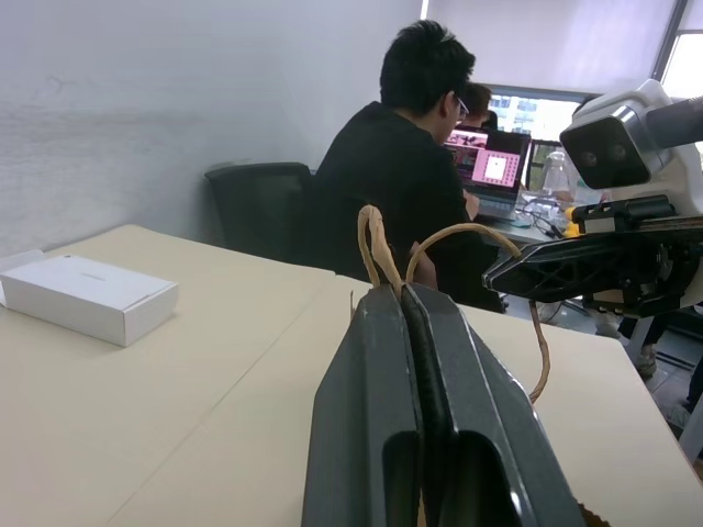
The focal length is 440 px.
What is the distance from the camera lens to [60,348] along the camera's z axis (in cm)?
45.2

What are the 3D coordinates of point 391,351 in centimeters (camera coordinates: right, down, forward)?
(0.7, 1.3, 6.8)

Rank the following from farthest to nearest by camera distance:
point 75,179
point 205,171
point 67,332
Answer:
point 205,171, point 75,179, point 67,332

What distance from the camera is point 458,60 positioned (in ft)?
3.072

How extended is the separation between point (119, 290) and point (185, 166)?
0.565 meters

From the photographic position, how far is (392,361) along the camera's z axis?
6.6cm

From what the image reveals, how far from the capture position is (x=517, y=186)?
129.4 centimetres

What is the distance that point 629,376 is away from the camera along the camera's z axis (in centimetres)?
54.6

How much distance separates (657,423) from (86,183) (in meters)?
0.907

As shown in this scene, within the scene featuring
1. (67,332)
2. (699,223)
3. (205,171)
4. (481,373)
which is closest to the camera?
(481,373)

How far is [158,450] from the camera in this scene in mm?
341

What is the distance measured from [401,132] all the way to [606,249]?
745 millimetres

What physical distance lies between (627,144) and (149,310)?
0.488 metres

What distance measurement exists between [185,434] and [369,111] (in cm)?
79.6

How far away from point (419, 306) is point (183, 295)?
0.569 meters

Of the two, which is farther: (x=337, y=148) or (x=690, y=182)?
(x=337, y=148)

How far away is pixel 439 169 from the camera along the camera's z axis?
2.918 ft

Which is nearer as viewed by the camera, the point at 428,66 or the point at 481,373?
the point at 481,373

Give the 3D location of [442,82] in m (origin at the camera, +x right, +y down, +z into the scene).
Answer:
(0.200, -0.397, 0.931)

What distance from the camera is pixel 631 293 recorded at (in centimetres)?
22.1

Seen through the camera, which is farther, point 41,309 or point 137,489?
point 41,309

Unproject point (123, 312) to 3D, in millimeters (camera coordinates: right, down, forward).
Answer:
(-246, 50, 470)

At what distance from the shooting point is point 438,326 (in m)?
0.074
